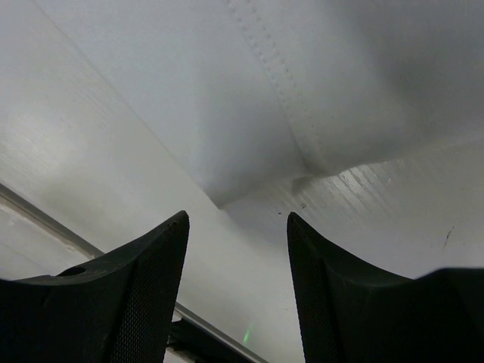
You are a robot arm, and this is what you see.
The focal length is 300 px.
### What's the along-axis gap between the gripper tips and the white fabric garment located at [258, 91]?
0.9 inches.

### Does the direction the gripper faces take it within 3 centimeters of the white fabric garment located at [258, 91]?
No.

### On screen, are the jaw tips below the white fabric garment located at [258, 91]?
Yes.

